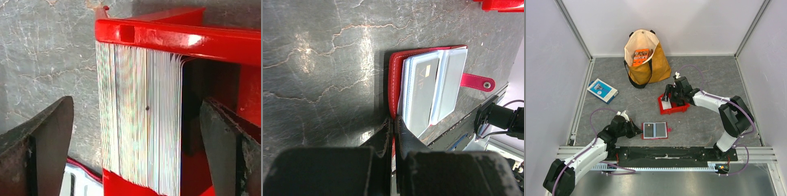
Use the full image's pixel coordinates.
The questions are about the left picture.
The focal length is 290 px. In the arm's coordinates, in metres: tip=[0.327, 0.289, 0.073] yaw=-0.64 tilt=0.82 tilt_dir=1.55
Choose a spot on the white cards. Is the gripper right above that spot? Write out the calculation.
White cards: at (141, 119)
Where the gripper would land: (138, 100)
Offset right in the picture ≈ 0.000 m
Offset up in the picture ≈ -0.011 m
Picture right, in the arm's axes = (cos(yaw), sin(yaw)) = (cos(-0.64), sin(-0.64)) = (0.802, -0.597)
Picture up, in the arm's axes = (-sin(yaw), cos(yaw)) = (0.597, 0.802)
Move = offset right * picture right + offset up * picture up = 0.000 * (0.802, -0.597) + (-0.011) * (0.597, 0.802) = (-0.007, -0.009) m
New position = tip + move = (0.327, 0.289) + (-0.007, -0.009) = (0.320, 0.280) m
Length of the move = sqrt((-0.007)^2 + (-0.009)^2) = 0.011 m
Lined up (within 0.02 m)? 0.011 < 0.02, so yes
